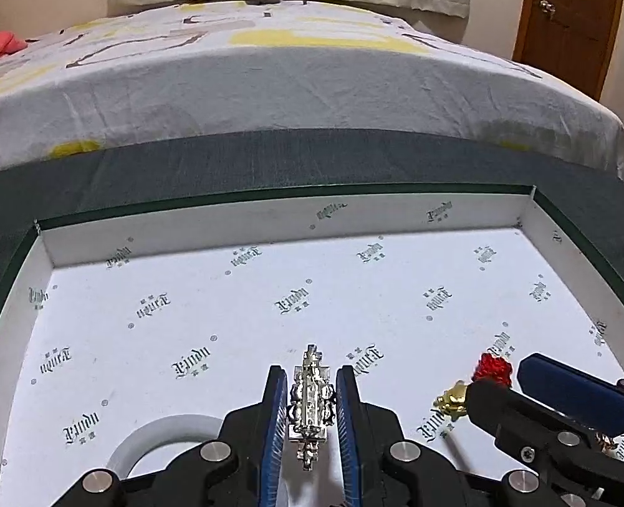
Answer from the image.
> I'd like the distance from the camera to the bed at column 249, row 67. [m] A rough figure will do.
0.40 m.
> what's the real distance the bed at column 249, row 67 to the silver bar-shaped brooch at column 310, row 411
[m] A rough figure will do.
0.39 m.
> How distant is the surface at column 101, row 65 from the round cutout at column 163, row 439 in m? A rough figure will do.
0.47 m.
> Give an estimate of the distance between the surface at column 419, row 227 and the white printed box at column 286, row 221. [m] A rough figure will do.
0.09 m.
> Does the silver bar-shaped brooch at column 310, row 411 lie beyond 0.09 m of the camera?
Yes.
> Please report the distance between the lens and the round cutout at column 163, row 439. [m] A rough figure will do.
0.13 m.
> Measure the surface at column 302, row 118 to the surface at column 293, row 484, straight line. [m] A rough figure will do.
0.38 m.
